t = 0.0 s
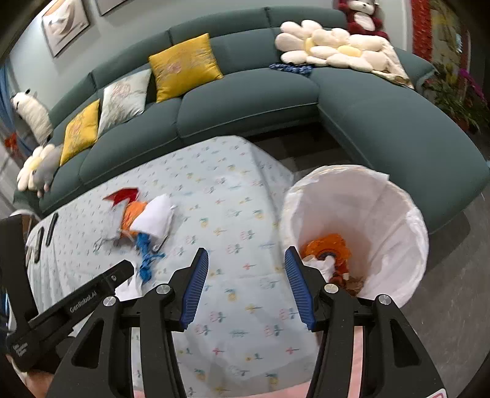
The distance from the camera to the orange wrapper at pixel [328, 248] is 16 inches.
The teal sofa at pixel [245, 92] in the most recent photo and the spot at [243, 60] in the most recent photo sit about 18 inches from each other.
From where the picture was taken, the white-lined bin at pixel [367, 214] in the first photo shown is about 14 inches away.
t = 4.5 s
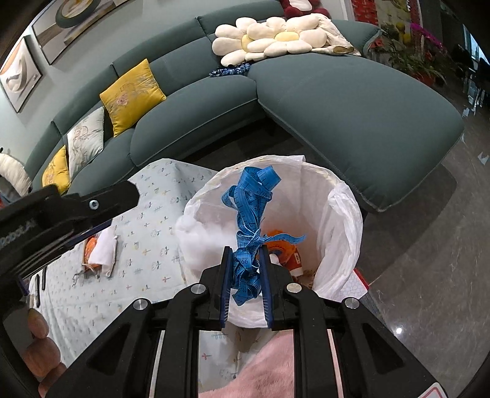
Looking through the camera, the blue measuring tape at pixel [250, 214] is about 5 inches away.
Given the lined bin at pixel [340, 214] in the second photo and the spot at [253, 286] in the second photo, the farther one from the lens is the lined bin at pixel [340, 214] in the second photo.
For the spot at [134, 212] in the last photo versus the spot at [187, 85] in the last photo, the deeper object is the spot at [187, 85] in the last photo.
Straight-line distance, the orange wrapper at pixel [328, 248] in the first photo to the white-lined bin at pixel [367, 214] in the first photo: 5 inches.
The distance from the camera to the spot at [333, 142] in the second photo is 18 inches.
